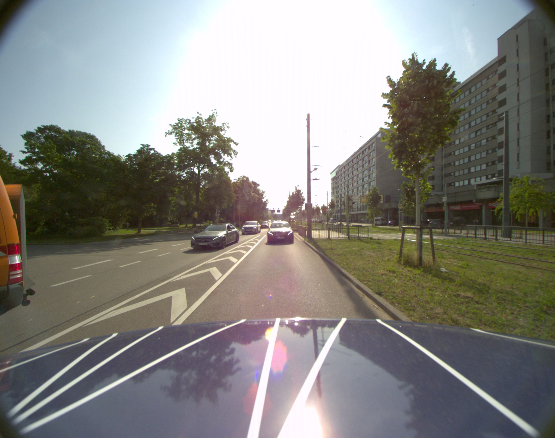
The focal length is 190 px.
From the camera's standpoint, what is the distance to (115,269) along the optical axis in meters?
7.35

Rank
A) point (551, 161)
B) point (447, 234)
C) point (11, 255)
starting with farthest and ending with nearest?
point (551, 161) → point (447, 234) → point (11, 255)

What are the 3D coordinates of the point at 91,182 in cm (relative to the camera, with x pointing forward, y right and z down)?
(1969, -1895, -385)

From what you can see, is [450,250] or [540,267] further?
[450,250]

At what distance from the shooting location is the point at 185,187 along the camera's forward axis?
30.1 m

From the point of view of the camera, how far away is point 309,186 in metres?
15.2

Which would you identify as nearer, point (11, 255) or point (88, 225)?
point (11, 255)

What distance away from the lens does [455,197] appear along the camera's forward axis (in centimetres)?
3725

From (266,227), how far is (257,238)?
20.3 m

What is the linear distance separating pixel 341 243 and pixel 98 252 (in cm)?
1481

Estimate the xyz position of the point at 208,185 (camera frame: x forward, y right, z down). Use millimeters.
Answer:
(28289, -10112, -5193)

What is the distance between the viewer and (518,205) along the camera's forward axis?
888 inches

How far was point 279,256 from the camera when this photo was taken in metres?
8.60

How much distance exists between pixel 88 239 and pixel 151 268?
18481 millimetres

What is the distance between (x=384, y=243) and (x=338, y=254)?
5.82 metres

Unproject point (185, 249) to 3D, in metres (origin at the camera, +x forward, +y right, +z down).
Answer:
(11.91, -5.71, 1.73)

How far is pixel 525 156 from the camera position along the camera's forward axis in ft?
115

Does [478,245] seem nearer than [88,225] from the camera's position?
Yes

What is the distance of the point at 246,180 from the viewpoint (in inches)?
1766

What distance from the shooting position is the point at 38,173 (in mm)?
17693

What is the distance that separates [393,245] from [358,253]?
420 cm

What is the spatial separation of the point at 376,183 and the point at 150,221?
255 feet

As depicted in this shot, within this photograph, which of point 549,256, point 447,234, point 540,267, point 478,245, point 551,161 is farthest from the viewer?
point 551,161
